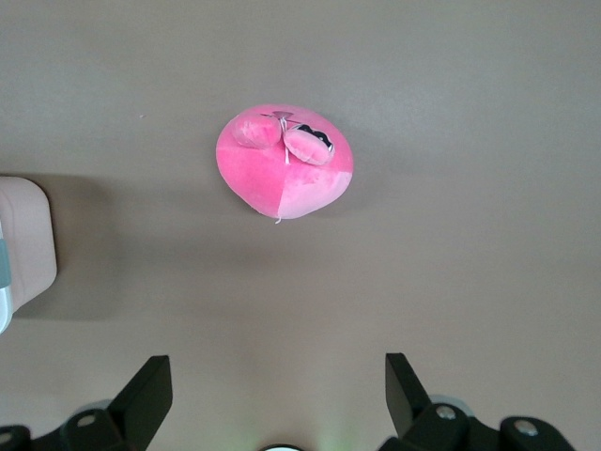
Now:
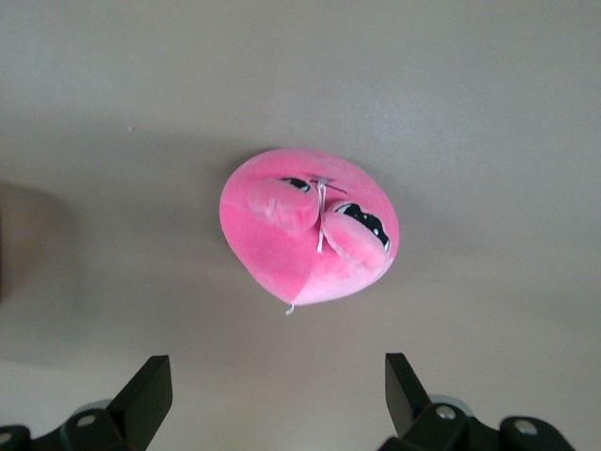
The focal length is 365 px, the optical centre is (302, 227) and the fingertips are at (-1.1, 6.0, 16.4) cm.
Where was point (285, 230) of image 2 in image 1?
[261, 151]
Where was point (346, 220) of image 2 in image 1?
[298, 132]
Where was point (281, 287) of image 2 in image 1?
[267, 199]
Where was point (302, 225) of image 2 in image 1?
[269, 139]
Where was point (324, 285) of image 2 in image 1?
[296, 189]
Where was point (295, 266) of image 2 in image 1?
[273, 177]
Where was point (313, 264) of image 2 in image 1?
[285, 173]
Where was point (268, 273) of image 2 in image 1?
[256, 191]
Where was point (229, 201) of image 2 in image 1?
[222, 147]
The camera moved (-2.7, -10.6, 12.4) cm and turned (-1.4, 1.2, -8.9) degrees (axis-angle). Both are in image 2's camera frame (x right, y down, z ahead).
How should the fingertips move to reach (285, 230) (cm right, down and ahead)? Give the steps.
In image 1: (261, 151)
Lens distortion: small
Without the rotation = (261, 151) rotated by (1.4, -1.2, 8.9) degrees = (266, 135)
Shift in y = 135 - 230 = -95 px
Pixels from centre = 135 - 227 = -92 px
Depth = (focal length * move down - pixels from centre * move ahead) / shift = (365 * (-10.6) - (-92) * 12.4) / (-95) = (-3869 - (-1140.8)) / (-95) = -2728.2 / (-95) = 28.7 cm
Right of the camera = (x - centre x) * depth / focal length = (285 - 302) * 28.7 / 365 = -1.3 cm
Down from the camera = (y - centre y) * depth / focal length = (230 - 227) * 28.7 / 365 = 0.2 cm
From the fingertips = (right, down, depth) - fingertips = (-1.3, 0.2, 28.7) - (-1.1, 6.0, 16.4) = (-0.2, -5.8, 12.3) cm
Would the fingertips close on that exact spot? no
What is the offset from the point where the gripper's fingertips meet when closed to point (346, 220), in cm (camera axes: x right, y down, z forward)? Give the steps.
In image 1: (298, 132)
Lens distortion: small
Without the rotation = (298, 132) rotated by (1.4, -1.2, 8.9) degrees = (306, 122)
Shift in y = 122 - 220 = -98 px
Pixels from centre = 122 - 227 = -105 px
Depth = (focal length * move down - pixels from centre * move ahead) / shift = (365 * (-10.6) - (-105) * 12.4) / (-98) = (-3869 - (-1302)) / (-98) = -2567 / (-98) = 26.2 cm
Right of the camera = (x - centre x) * depth / focal length = (346 - 302) * 26.2 / 365 = 3.2 cm
Down from the camera = (y - centre y) * depth / focal length = (220 - 227) * 26.2 / 365 = -0.5 cm
From the fingertips = (right, down, depth) - fingertips = (3.2, -0.5, 26.2) - (-1.1, 6.0, 16.4) = (4.3, -6.5, 9.8) cm
Would the fingertips close on that exact spot? no
